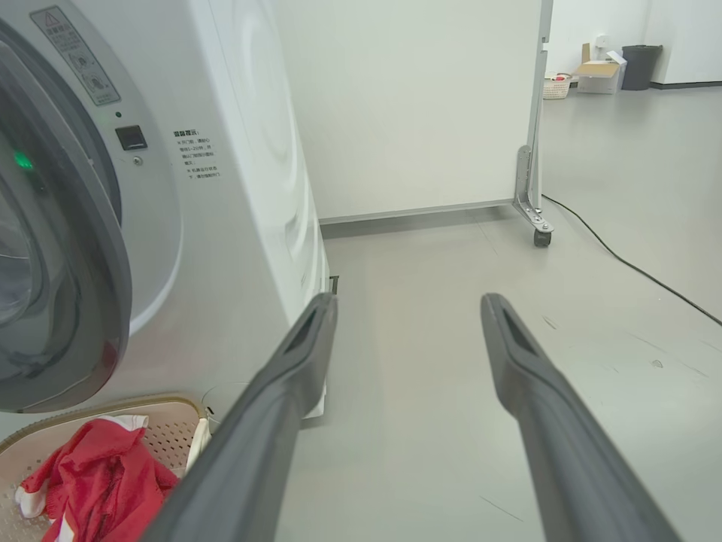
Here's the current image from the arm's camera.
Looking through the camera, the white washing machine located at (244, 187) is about 0.387 metres away.
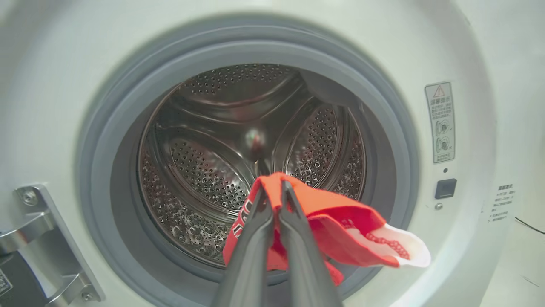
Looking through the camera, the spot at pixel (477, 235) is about 0.233 metres away.
